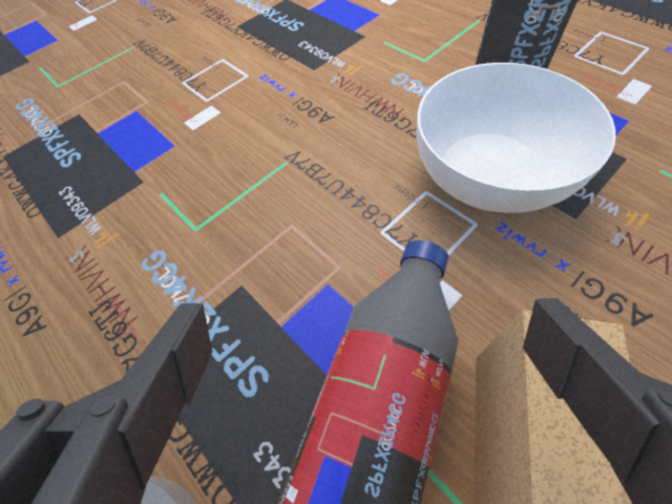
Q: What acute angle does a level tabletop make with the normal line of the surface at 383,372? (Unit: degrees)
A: 87°.
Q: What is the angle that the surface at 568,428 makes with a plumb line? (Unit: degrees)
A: 90°.
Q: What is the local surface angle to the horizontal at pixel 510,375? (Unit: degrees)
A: 90°.
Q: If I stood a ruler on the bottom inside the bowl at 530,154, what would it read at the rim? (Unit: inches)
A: 2.0 in.
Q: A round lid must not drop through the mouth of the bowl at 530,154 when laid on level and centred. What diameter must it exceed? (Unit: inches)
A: 5.3 in.
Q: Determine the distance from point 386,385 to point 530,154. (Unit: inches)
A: 10.0 in.
